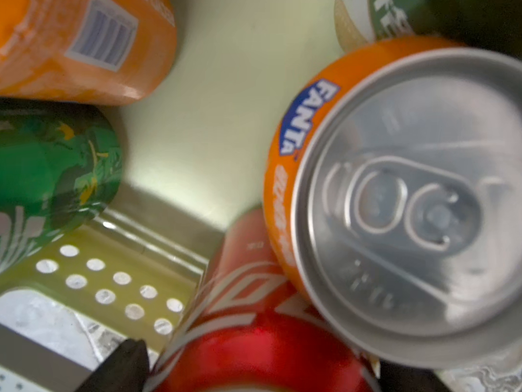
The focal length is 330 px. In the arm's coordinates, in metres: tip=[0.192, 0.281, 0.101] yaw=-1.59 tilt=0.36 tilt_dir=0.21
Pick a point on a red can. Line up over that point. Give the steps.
Red can: pixel (247, 333)
Spot straight below the gripper: (265, 355)
Gap right in the image ≈ -0.002 m
Gap up in the image ≈ 0.016 m
Image right, in the arm's axes = (cos(yaw), sin(yaw)) = (cos(-1.59), sin(-1.59)) = (-0.019, -1.000)
Image up, in the arm's axes = (-sin(yaw), cos(yaw)) = (1.000, -0.019)
Move = gap right × image right + gap up × image up = -0.002 × (-0.019, -1.000) + 0.016 × (1.000, -0.019) = (0.016, 0.002) m
Goal = tip + move = (0.192, 0.281) + (0.016, 0.002) = (0.208, 0.283) m
Length of the move = √(0.016² + 0.002²) = 0.016 m
Lined up to begin with (within 0.02 m)? 0.016 < 0.02, so yes
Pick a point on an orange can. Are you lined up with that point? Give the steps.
Orange can: pixel (438, 202)
Spot straight below the gripper: (265, 355)
Gap right in the image ≈ 0.034 m
Gap up in the image ≈ 0.049 m
Image right, in the arm's axes = (cos(yaw), sin(yaw)) = (cos(-1.59), sin(-1.59)) = (-0.019, -1.000)
Image up, in the arm's axes = (-sin(yaw), cos(yaw)) = (1.000, -0.019)
Move = gap right × image right + gap up × image up = 0.034 × (-0.019, -1.000) + 0.049 × (1.000, -0.019) = (0.048, -0.035) m
Goal = tip + move = (0.192, 0.281) + (0.048, -0.035) = (0.240, 0.246) m
Length of the move = √(0.048² + (-0.035)²) = 0.059 m
Lined up (within 0.02 m)? 0.059 ≥ 0.02, so no
